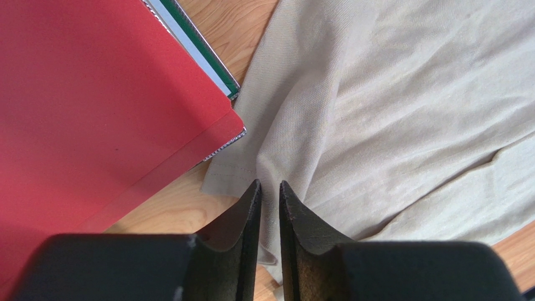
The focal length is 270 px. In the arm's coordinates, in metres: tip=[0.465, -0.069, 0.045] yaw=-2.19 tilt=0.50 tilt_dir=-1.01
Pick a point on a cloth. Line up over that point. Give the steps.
Cloth: at (385, 108)
Where the gripper would land: (266, 178)
Offset right in the picture ≈ 0.085 m
Offset up in the picture ≈ 0.034 m
Picture right, in the arm's axes = (cos(yaw), sin(yaw)) = (cos(-2.19), sin(-2.19)) = (-0.580, -0.814)
Picture up, in the arm's axes = (-sin(yaw), cos(yaw)) = (0.814, -0.580)
Move = offset right · picture right + offset up · picture up = 0.085 · (-0.580, -0.814) + 0.034 · (0.814, -0.580) = (-0.022, -0.089) m
Goal = tip + move = (0.465, -0.069) + (-0.022, -0.089) = (0.443, -0.158) m
Length of the move = √((-0.022)² + (-0.089)²) = 0.092 m
Lined up to begin with (within 0.02 m)? 0.092 ≥ 0.02, so no
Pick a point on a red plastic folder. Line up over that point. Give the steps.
Red plastic folder: at (118, 115)
Where the gripper would land: (266, 178)
Offset right in the picture ≈ -0.065 m
Offset up in the picture ≈ 0.047 m
Picture right, in the arm's axes = (cos(yaw), sin(yaw)) = (cos(-2.19), sin(-2.19)) = (-0.580, -0.814)
Picture up, in the arm's axes = (-sin(yaw), cos(yaw)) = (0.814, -0.580)
Move = offset right · picture right + offset up · picture up = -0.065 · (-0.580, -0.814) + 0.047 · (0.814, -0.580) = (0.076, 0.026) m
Goal = tip + move = (0.465, -0.069) + (0.076, 0.026) = (0.541, -0.043) m
Length of the move = √(0.076² + 0.026²) = 0.080 m
Lined up to begin with (within 0.02 m)? 0.080 ≥ 0.02, so no
